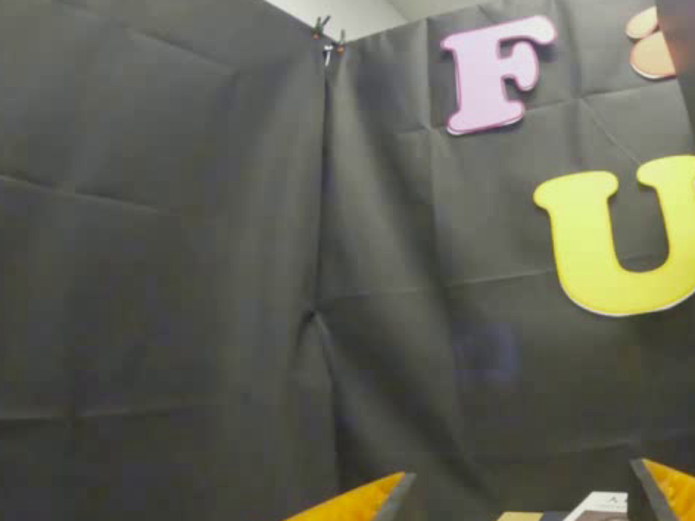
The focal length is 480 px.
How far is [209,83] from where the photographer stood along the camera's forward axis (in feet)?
3.274

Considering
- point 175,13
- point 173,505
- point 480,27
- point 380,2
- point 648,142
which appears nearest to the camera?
point 173,505

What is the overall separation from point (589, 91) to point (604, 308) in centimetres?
55.9

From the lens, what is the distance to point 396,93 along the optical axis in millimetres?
1154

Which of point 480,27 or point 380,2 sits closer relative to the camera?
point 480,27

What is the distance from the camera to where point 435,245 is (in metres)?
1.008

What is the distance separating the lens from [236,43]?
107.8cm

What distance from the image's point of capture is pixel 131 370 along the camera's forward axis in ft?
2.438

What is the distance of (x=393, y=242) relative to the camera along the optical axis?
1.056 m

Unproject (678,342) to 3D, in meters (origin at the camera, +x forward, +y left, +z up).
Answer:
(0.694, -0.592, -0.183)

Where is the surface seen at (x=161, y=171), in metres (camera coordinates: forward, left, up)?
(0.877, 0.385, 0.187)

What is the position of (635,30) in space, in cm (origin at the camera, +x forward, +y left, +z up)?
(83.9, -63.5, 64.3)

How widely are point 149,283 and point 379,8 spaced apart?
240.6 centimetres

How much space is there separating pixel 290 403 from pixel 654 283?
0.784 meters

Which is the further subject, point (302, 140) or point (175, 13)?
point (302, 140)

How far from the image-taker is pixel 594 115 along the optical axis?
0.869 metres

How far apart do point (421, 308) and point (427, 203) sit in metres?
0.265

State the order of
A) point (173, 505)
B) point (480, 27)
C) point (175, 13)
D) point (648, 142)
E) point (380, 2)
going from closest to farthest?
point (173, 505) < point (648, 142) < point (175, 13) < point (480, 27) < point (380, 2)

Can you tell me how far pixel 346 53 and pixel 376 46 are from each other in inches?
3.72

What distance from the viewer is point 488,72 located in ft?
3.375

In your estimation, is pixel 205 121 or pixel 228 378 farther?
pixel 205 121

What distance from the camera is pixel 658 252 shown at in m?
0.740

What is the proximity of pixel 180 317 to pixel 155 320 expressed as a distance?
2.13 inches
